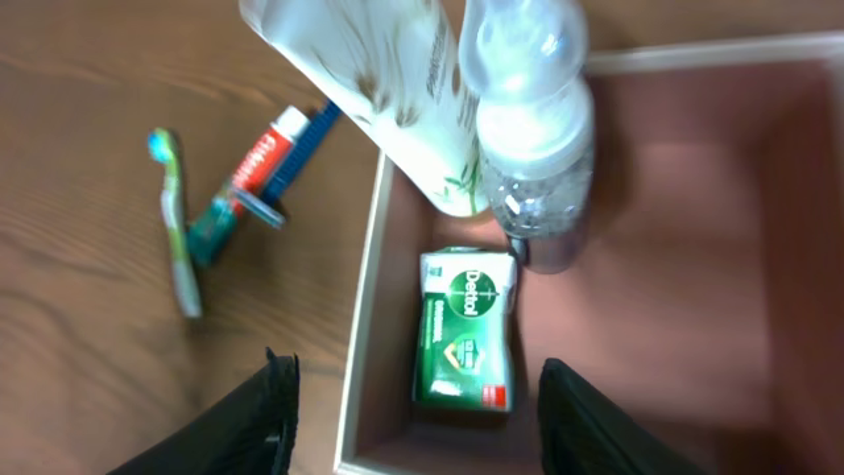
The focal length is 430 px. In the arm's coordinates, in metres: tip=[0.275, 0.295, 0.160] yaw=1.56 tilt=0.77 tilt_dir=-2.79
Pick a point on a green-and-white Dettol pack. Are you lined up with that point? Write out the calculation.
Green-and-white Dettol pack: pixel (464, 364)
Going straight down, the gripper lands at: (511, 373)
Offset right in the image: about -0.024 m
Offset up in the image: about 0.005 m
Image right, in the arm's axes = (cos(yaw), sin(yaw)) = (cos(1.56), sin(1.56)) = (0.011, 1.000)
Image up, in the arm's axes = (-sin(yaw), cos(yaw)) = (-1.000, 0.011)
Move = offset right * image right + offset up * image up = -0.024 * (0.011, 1.000) + 0.005 * (-1.000, 0.011) = (-0.005, -0.024) m
Target = tip + move = (0.275, 0.295) + (-0.005, -0.024) = (0.270, 0.271) m
Length of the move = sqrt((-0.005)^2 + (-0.024)^2) = 0.025 m
Lined up (within 0.02 m)? 0.025 >= 0.02, so no
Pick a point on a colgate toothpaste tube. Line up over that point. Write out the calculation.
Colgate toothpaste tube: pixel (209, 232)
Going straight down, the gripper lands at: (511, 373)
Offset right in the image: about -0.237 m
Offset up in the image: about 0.105 m
Image right, in the arm's axes = (cos(yaw), sin(yaw)) = (cos(1.56), sin(1.56)) = (0.011, 1.000)
Image up, in the arm's axes = (-sin(yaw), cos(yaw)) = (-1.000, 0.011)
Move = offset right * image right + offset up * image up = -0.237 * (0.011, 1.000) + 0.105 * (-1.000, 0.011) = (-0.108, -0.236) m
Target = tip + move = (0.275, 0.295) + (-0.108, -0.236) = (0.167, 0.059) m
Length of the move = sqrt((-0.108)^2 + (-0.236)^2) = 0.260 m
Lined up already (within 0.02 m)? 0.260 >= 0.02, so no
